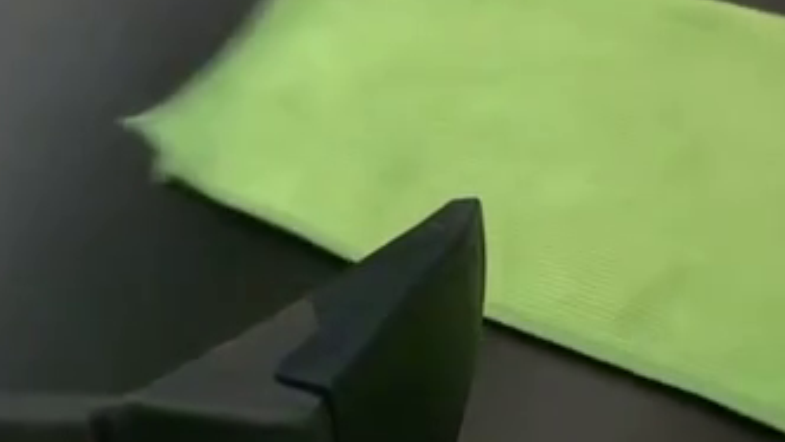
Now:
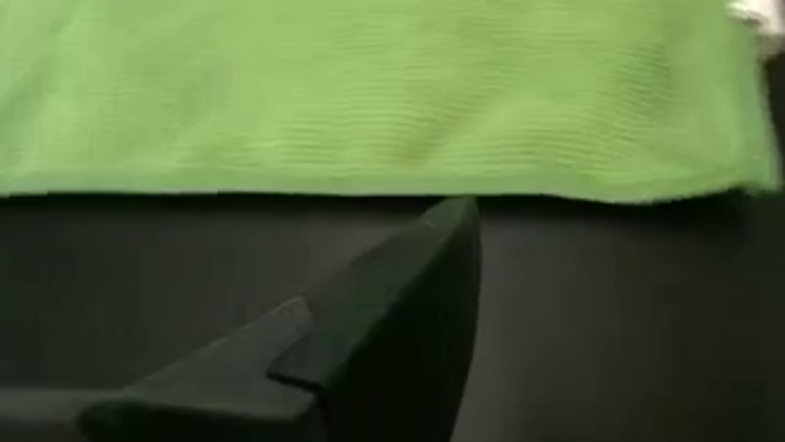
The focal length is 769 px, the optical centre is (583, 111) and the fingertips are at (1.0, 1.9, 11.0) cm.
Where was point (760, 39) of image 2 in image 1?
out of view
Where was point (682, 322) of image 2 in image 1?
out of view
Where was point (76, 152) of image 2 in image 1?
[701, 354]
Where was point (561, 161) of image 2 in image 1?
out of view
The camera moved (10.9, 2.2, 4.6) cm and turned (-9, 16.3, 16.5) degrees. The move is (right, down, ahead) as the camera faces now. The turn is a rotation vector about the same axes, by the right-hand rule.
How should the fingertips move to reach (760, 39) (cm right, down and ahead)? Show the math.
Same point in image 1: out of view, so can't triangulate
Estimated depth ≈ 19.2 cm
Right of the camera = (x - centre x) × depth / focal length = (760 - 583) × 19.2 / 769 = 4.4 cm
Down from the camera = (y - centre y) × depth / focal length = (39 - 111) × 19.2 / 769 = -1.8 cm
Offset = (right, down, depth) - fingertips = (4.4, -1.8, 19.2) - (1.0, 1.9, 11.0) = (3.4, -3.7, 8.2) cm
Between the fingers? no
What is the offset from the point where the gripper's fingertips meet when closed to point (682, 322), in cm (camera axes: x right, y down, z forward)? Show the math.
Same point in image 1: out of view, so can't triangulate
Estimated depth ≈ 16.9 cm
Right of the camera = (x - centre x) × depth / focal length = (682 - 583) × 16.9 / 769 = 2.2 cm
Down from the camera = (y - centre y) × depth / focal length = (322 - 111) × 16.9 / 769 = 4.6 cm
Offset = (right, down, depth) - fingertips = (2.2, 4.6, 16.9) - (1.0, 1.9, 11.0) = (1.2, 2.7, 5.9) cm
Between the fingers? no
